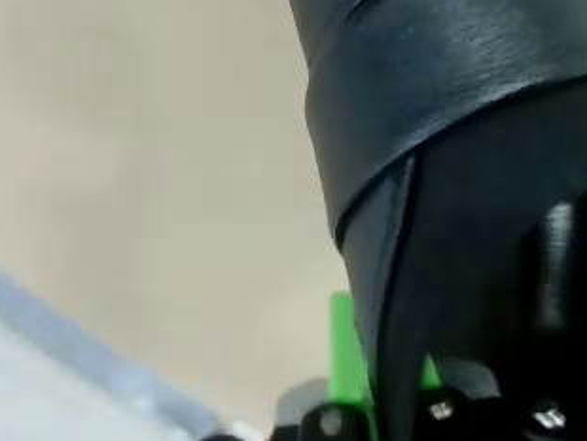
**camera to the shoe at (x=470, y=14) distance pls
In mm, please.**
84 mm

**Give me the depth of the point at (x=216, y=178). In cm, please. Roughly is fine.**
36 cm

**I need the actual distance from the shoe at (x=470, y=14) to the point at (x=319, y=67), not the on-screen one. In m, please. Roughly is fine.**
0.03 m

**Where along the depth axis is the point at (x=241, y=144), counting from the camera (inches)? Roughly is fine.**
14 in

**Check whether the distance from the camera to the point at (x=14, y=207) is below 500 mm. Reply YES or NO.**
YES

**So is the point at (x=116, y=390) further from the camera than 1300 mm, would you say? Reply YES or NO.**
YES

